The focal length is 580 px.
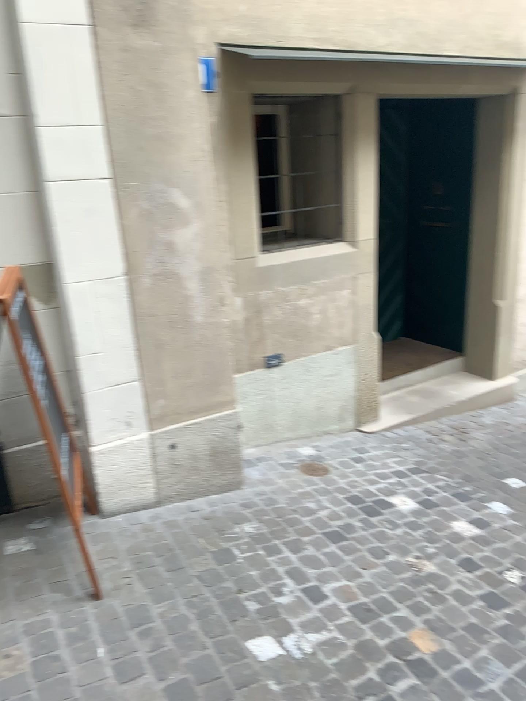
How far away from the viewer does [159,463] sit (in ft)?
9.19

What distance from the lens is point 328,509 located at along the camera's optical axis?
9.55 ft

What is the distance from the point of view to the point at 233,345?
3385 millimetres

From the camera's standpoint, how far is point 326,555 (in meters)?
2.52

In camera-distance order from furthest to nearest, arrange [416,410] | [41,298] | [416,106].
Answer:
[416,106], [416,410], [41,298]

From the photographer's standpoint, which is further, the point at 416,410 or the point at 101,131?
the point at 416,410

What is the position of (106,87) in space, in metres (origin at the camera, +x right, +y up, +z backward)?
(-0.62, 1.02, -2.34)

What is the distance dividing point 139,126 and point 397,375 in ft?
9.57

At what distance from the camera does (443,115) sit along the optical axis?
14.4 feet

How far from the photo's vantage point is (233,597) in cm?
222

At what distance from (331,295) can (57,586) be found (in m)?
2.29

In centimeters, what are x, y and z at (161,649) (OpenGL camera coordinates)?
(-34, -103, -196)

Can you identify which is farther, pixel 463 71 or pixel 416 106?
pixel 416 106

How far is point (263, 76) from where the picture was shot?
124 inches

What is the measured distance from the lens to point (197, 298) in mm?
2738

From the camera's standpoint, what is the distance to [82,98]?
230 centimetres

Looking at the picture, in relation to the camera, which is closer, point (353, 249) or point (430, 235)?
point (353, 249)

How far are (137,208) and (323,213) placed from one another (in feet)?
4.94

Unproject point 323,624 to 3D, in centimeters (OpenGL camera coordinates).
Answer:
(22, -103, -213)

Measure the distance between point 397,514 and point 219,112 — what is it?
2251 millimetres

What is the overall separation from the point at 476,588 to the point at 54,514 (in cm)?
187

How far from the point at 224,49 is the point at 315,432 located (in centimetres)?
233

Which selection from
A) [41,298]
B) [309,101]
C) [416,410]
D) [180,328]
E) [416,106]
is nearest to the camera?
[41,298]
